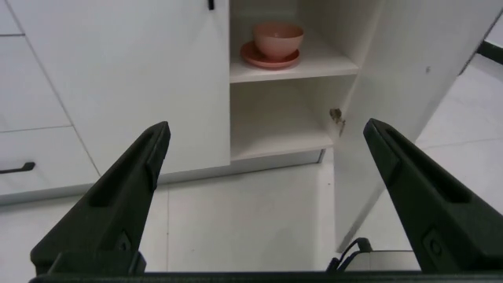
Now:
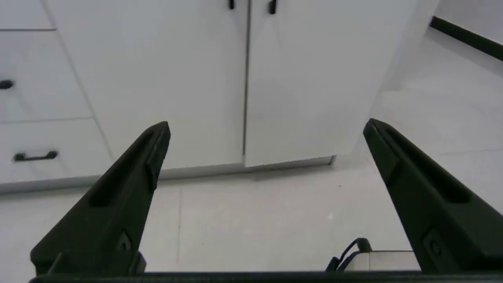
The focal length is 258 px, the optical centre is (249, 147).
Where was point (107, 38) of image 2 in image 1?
[81, 43]
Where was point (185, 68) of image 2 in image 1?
[165, 72]
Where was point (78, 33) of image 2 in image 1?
[50, 38]
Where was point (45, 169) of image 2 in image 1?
[22, 181]
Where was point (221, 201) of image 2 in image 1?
[210, 205]
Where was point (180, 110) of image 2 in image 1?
[163, 114]
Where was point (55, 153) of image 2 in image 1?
[32, 165]
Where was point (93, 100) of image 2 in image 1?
[71, 107]
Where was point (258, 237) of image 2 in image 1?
[248, 239]
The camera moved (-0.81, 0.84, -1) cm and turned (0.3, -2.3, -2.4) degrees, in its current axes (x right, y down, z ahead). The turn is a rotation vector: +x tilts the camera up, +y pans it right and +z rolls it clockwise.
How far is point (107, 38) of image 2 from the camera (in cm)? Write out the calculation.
Match in image 1: (81, 43)
Lens distortion: small
Without the rotation = (81, 43) rotated by (-0.3, 2.3, 2.4) degrees = (100, 41)
Shift in x = 100 - 107 = -7 px, too small to triangulate
Depth ≈ 52.6 cm
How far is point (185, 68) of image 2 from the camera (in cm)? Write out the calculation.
Match in image 1: (165, 72)
Lens distortion: small
Without the rotation = (165, 72) rotated by (-0.3, 2.3, 2.4) degrees = (180, 71)
Shift in x = 180 - 185 = -5 px, too small to triangulate
Depth ≈ 58.9 cm
